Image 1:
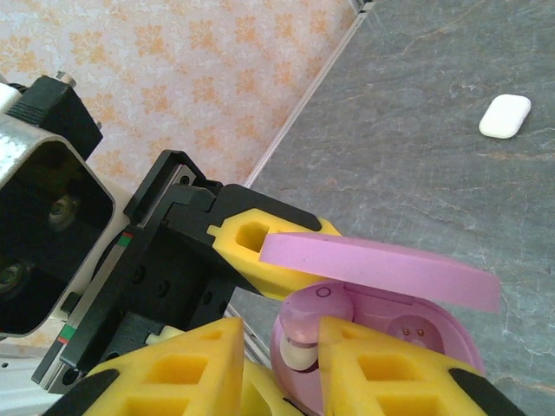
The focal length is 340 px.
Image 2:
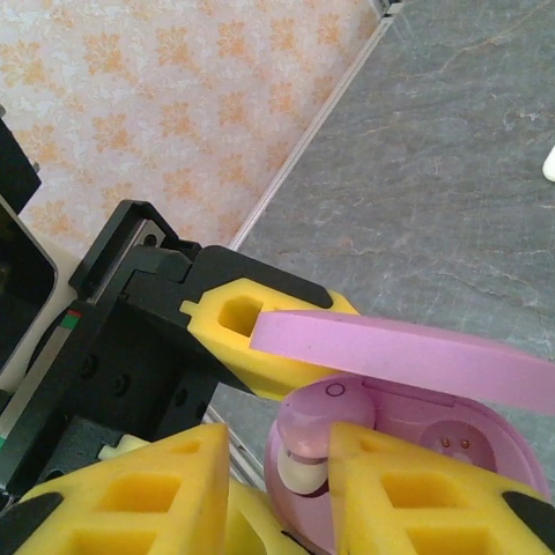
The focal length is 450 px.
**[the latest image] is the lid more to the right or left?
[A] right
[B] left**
[A]

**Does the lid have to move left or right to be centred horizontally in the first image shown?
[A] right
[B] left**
[B]

